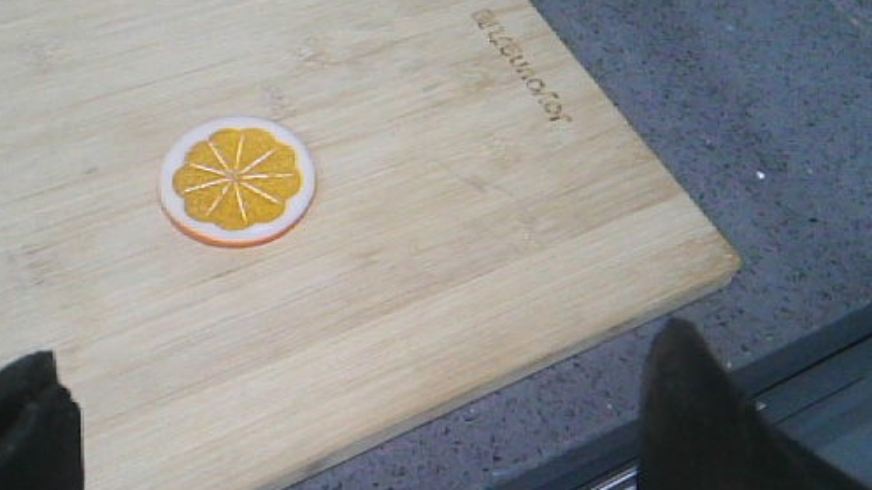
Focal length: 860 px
**In the picture, is the thin orange slice further left or further right than the wooden cutting board located at [495, 227]?**
left

**Is the thin orange slice wider than what fits between fingers that open to 1 in?**
yes

